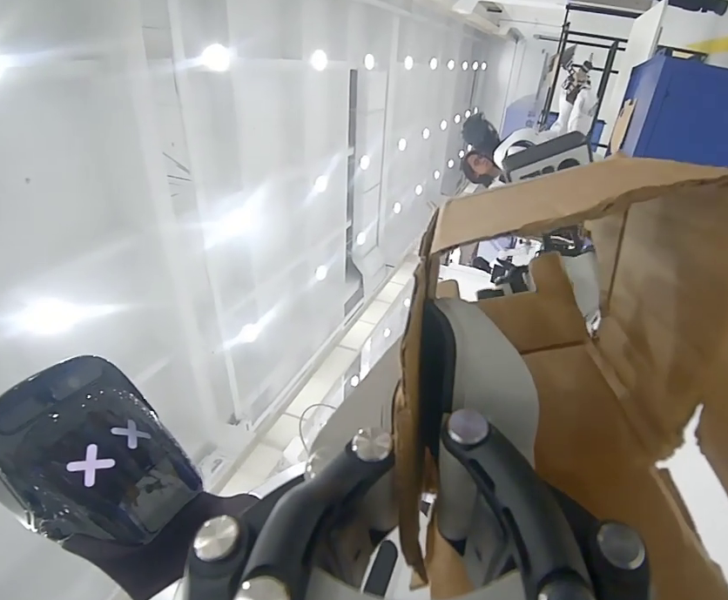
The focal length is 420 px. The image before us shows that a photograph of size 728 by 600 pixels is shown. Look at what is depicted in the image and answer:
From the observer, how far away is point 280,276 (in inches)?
198.71

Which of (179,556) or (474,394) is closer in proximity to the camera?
(474,394)

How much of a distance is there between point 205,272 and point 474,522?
4.37 metres

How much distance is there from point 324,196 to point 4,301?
3466 mm

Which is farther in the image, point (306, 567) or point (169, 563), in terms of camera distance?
point (169, 563)

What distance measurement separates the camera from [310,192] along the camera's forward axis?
5.23 m

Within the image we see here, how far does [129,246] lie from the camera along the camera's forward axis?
3578 millimetres

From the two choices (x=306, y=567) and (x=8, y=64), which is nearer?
(x=306, y=567)

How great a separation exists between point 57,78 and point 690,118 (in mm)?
3673

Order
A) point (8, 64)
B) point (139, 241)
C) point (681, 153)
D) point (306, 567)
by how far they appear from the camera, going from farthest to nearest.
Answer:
point (139, 241)
point (8, 64)
point (681, 153)
point (306, 567)

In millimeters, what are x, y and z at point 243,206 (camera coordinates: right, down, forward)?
(-1153, -962, 4420)

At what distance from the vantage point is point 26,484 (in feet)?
1.34

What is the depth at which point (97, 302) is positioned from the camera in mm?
3438

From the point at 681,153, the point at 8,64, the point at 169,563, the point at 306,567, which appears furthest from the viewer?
the point at 8,64

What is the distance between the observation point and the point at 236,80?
4.07m

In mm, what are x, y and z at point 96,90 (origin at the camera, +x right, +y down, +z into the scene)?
(-1905, -1517, 3183)

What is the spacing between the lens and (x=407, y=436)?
0.10 m

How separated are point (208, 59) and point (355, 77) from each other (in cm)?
231.3

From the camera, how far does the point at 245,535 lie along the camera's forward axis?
0.07 metres

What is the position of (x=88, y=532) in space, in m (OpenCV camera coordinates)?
(-0.275, 0.231, 0.420)

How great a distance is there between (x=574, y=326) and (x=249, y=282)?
4.67m

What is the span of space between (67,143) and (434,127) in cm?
551.9

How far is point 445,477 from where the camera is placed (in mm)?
86
